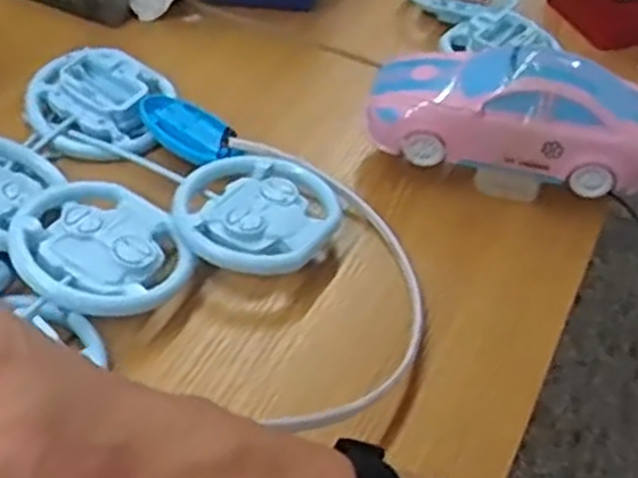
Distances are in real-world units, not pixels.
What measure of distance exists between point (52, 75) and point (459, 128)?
294mm

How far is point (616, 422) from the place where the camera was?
1.34 meters

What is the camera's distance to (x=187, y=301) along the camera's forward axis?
0.51 metres

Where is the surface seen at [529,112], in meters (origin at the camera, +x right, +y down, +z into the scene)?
(0.133, -0.081, 0.529)

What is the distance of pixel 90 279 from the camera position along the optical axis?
47.9cm

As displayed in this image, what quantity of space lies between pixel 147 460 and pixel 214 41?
19.81 inches

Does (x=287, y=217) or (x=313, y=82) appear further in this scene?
(x=313, y=82)

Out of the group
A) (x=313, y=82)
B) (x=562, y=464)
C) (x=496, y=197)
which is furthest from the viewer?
(x=562, y=464)

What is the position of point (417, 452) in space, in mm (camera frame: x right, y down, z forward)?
(52, 113, 443)

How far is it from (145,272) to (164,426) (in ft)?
0.69

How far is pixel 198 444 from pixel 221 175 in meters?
0.28

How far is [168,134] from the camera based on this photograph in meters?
0.58

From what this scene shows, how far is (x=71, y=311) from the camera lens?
0.48m

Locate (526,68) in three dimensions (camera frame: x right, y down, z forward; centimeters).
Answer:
(13.1, -10.7, 52.4)

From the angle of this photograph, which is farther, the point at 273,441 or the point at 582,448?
the point at 582,448

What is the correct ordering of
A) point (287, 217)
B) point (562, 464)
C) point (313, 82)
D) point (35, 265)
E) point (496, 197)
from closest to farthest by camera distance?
point (35, 265)
point (287, 217)
point (496, 197)
point (313, 82)
point (562, 464)

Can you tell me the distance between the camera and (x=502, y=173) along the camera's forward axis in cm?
56.1

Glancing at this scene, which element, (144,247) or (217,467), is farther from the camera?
(144,247)

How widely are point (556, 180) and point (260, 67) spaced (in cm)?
29.4

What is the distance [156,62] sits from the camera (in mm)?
735

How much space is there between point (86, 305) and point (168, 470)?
7.89 inches

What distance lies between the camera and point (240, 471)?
0.991 ft

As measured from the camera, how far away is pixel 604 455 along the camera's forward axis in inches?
51.36
